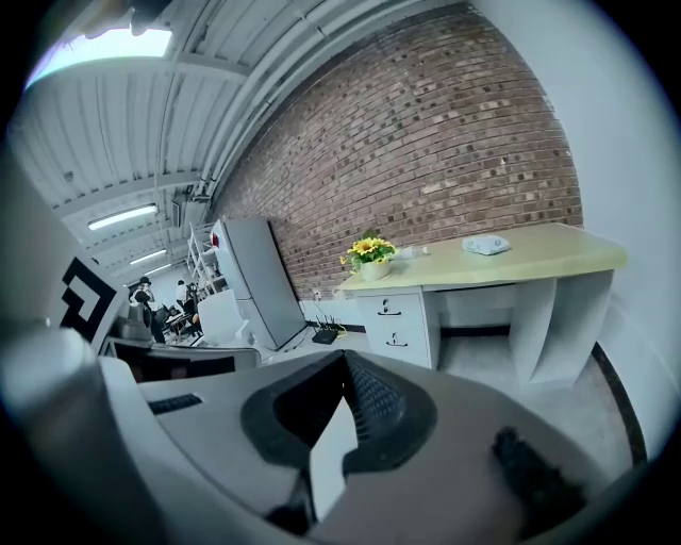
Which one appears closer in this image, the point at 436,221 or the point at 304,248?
the point at 436,221

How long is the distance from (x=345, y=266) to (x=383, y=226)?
1.669 feet

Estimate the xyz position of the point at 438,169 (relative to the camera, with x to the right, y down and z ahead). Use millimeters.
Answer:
(584, -635, 804)

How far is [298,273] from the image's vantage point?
1853 mm

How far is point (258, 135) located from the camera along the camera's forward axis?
57.25 inches

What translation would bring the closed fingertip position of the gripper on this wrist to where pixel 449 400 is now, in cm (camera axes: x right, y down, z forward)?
(4.9, -0.2, -6.0)

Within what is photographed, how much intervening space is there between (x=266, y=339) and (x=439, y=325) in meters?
1.742

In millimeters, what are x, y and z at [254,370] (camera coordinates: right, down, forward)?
(-47, 51, 70)

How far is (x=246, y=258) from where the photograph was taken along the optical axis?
1.518 m

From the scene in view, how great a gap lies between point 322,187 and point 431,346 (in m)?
1.384

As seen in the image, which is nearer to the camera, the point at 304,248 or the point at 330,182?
the point at 330,182

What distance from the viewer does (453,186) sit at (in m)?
0.797

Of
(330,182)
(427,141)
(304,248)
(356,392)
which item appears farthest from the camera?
(304,248)

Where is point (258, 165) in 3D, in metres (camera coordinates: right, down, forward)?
(-1.048, -1.314, 1.613)

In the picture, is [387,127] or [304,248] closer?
[387,127]

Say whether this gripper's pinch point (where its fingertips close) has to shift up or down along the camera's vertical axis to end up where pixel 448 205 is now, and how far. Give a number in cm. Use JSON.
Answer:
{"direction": "up", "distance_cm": 47.0}

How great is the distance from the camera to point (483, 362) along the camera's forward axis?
73.2 centimetres

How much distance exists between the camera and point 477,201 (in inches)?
29.59

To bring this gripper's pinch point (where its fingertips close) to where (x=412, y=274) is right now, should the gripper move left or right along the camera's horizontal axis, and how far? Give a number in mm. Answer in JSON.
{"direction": "right", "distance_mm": 267}

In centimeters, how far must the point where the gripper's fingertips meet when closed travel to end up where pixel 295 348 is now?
176.9

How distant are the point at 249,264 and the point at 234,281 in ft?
0.896

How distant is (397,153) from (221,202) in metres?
3.103

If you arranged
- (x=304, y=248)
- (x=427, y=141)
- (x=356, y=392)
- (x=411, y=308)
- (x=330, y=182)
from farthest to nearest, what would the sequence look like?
(x=304, y=248), (x=330, y=182), (x=427, y=141), (x=411, y=308), (x=356, y=392)

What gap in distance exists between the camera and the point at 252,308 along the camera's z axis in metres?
1.559

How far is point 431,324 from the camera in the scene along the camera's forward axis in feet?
2.386

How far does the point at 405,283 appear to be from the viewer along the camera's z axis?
54.2cm

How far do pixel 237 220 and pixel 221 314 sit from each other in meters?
0.958
